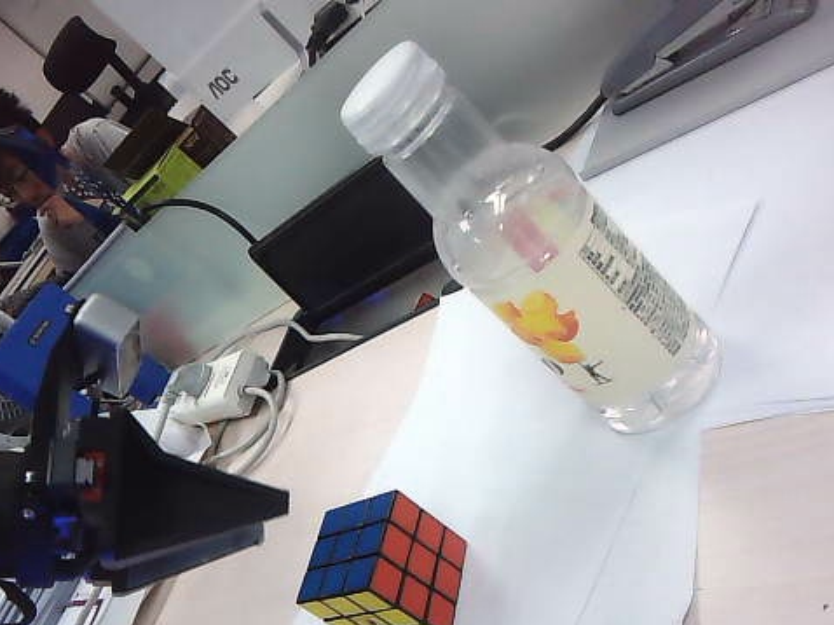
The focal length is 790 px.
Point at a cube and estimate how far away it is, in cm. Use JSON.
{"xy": [382, 576], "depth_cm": 37.8}
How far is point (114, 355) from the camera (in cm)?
36.6
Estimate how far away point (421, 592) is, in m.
0.391
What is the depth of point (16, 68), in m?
4.586
